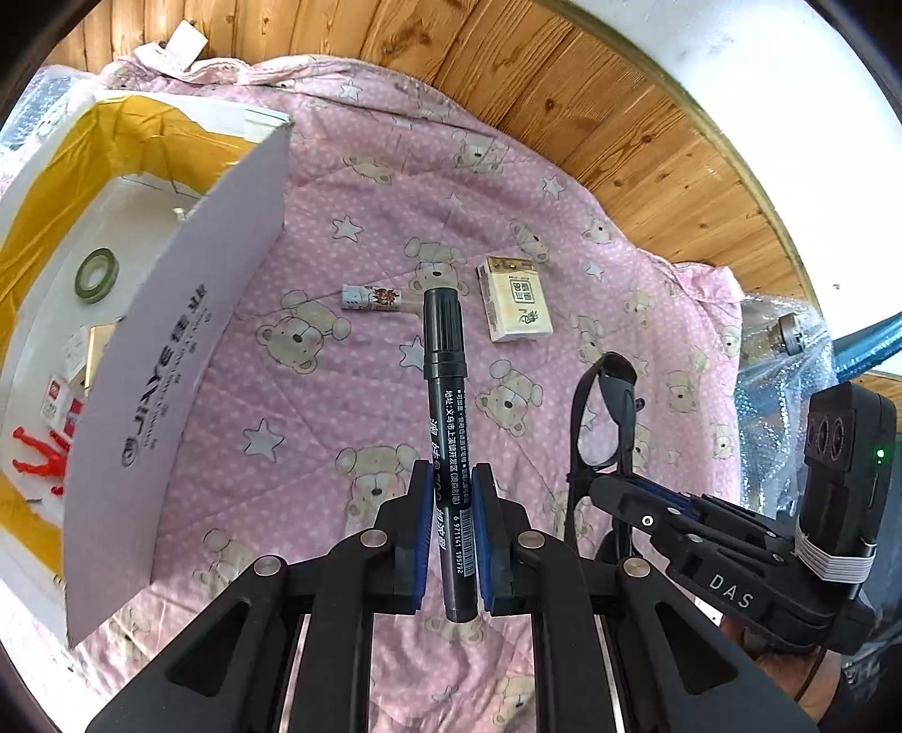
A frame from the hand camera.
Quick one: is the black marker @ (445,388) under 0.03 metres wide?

yes

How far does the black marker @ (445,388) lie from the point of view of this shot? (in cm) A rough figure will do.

12 centimetres

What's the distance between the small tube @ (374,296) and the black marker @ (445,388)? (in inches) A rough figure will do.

6 inches

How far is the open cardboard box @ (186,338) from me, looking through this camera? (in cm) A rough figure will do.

15 centimetres

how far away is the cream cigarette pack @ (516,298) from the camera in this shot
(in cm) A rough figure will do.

29 centimetres

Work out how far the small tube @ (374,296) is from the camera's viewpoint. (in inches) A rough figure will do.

10 inches

